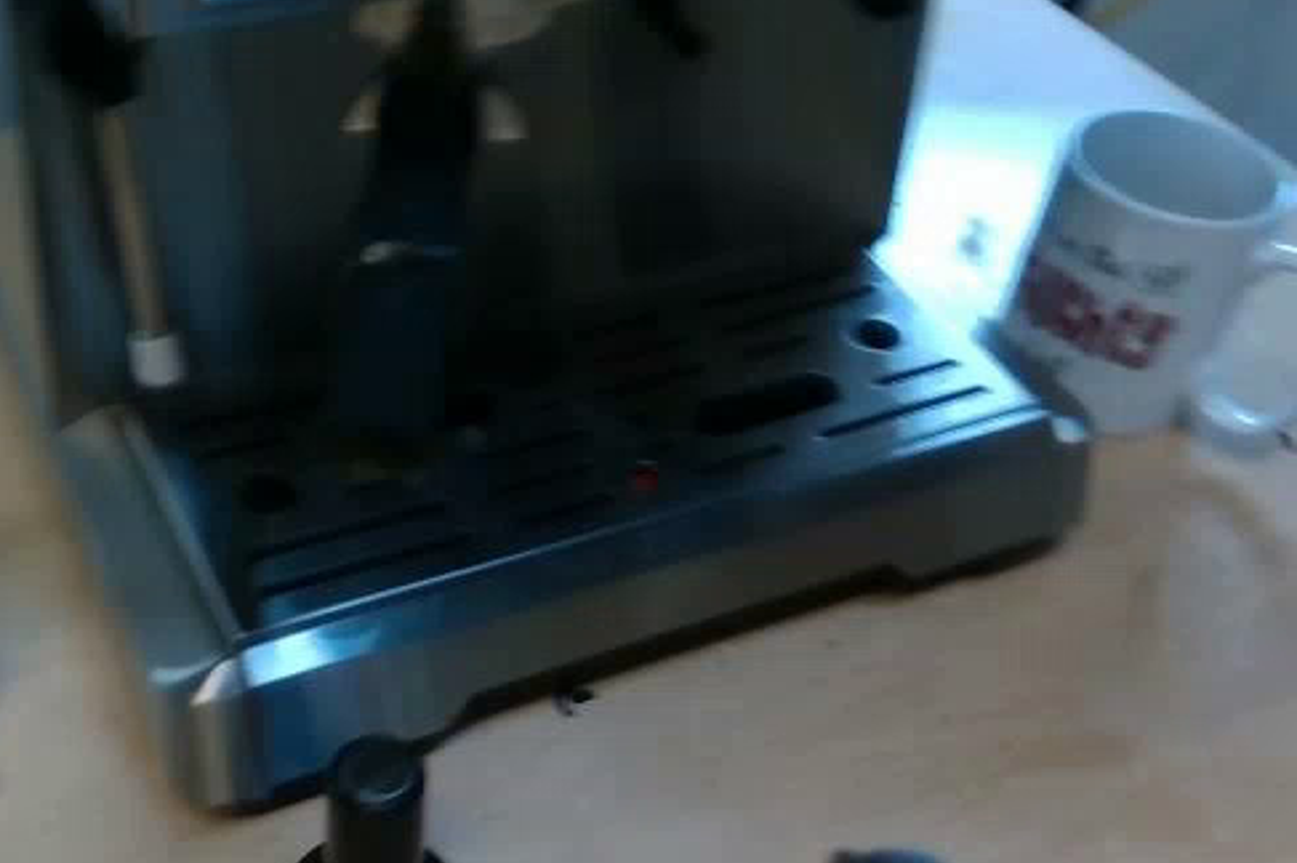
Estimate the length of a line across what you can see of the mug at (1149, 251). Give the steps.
Actual size ≈ 11.7 cm
Edges: (1140, 432), (1157, 113)
Apparent size = √((1157 - 1140)² + (432 - 113)²) = 319 px
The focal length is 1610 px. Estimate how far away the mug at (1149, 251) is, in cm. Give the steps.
Distance from the camera = focal length × actual size / apparent size = 1610 × 11.7 / 319 = 59.1 cm
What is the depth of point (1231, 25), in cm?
149.3
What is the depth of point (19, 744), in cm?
47.9
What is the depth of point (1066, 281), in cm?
58.3
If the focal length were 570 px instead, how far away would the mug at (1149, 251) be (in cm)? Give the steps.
Distance from the camera = focal length × actual size / apparent size = 570 × 11.7 / 319 = 20.9 cm
